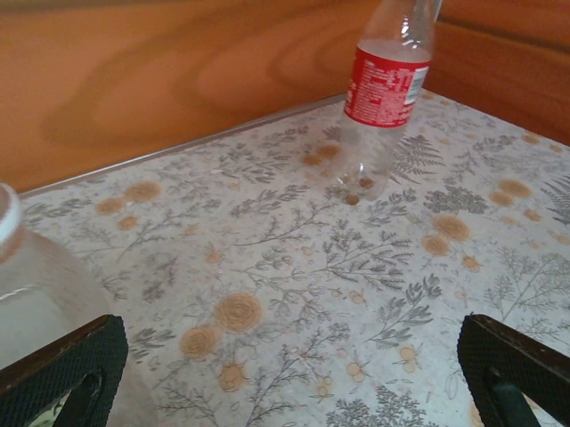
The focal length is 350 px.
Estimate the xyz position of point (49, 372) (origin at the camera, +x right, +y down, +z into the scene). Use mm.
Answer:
(-46, 31, 67)

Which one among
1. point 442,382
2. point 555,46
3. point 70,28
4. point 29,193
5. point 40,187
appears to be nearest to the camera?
point 442,382

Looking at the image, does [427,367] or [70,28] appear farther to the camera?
[70,28]

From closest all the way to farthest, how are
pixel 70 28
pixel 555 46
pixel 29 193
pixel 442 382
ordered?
1. pixel 442 382
2. pixel 70 28
3. pixel 29 193
4. pixel 555 46

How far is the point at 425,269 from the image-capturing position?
34.5cm

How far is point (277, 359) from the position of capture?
0.266 m

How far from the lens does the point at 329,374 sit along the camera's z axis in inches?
10.25

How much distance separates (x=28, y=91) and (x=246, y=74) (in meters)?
0.292

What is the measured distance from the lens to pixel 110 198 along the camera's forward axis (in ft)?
1.305

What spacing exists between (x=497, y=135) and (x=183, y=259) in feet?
1.792

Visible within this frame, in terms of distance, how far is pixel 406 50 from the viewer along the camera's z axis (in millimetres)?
300

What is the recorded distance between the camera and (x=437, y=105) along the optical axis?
2.168 feet

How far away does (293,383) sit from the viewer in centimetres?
25.4

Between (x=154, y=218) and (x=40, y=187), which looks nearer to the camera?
(x=154, y=218)

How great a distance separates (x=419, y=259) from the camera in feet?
1.166

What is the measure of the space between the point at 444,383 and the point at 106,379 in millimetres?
255

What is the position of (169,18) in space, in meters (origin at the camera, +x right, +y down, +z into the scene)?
(-0.146, -0.245, 0.433)

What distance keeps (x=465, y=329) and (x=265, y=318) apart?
8.79 inches

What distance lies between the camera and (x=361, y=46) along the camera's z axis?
1.018ft

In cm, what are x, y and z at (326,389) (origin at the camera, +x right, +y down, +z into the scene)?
(3.0, 12.9, 25.2)

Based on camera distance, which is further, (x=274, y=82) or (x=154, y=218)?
(x=274, y=82)

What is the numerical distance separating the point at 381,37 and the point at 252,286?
248 millimetres

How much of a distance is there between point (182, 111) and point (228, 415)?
0.414 metres
